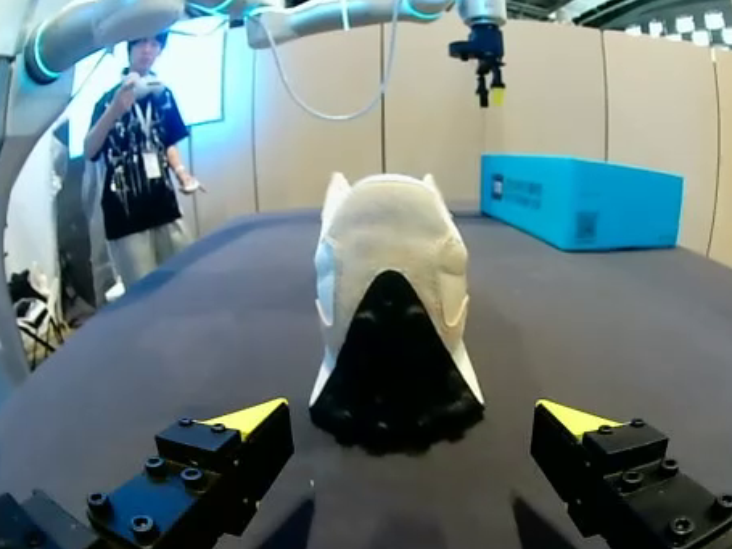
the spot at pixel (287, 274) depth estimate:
1.3 feet
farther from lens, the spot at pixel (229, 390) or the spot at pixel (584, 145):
The spot at pixel (584, 145)
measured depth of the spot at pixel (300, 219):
2.6 feet
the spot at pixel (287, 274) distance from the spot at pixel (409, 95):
5.7 feet
